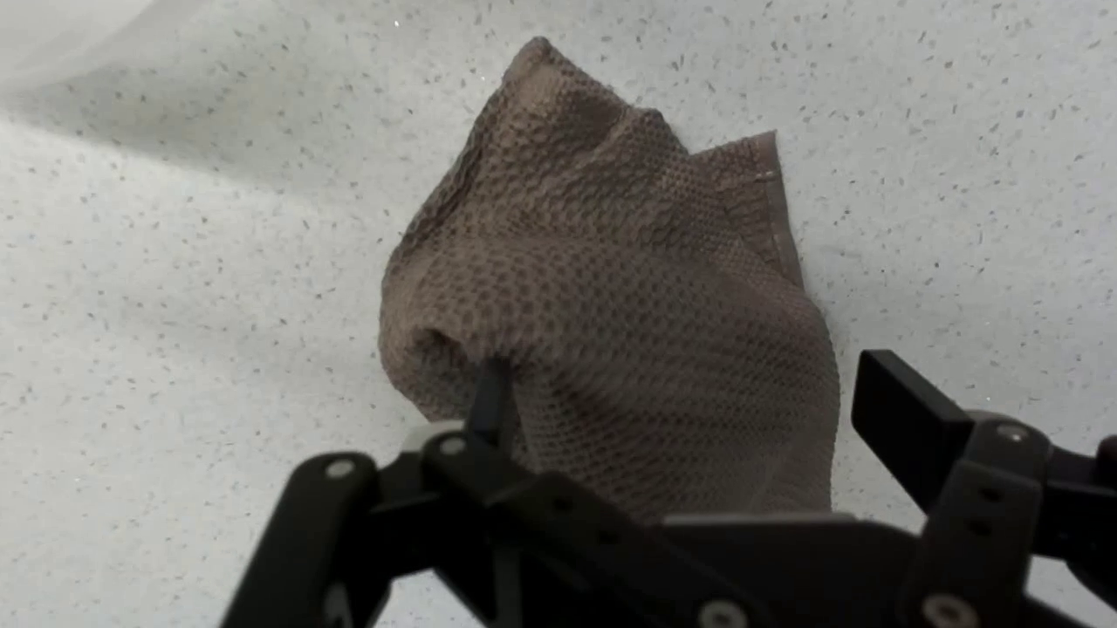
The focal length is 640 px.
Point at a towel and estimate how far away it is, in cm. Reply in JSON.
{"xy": [595, 262], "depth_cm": 19.6}
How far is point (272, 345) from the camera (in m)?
0.27
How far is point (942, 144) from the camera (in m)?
0.24
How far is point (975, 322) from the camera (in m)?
0.27
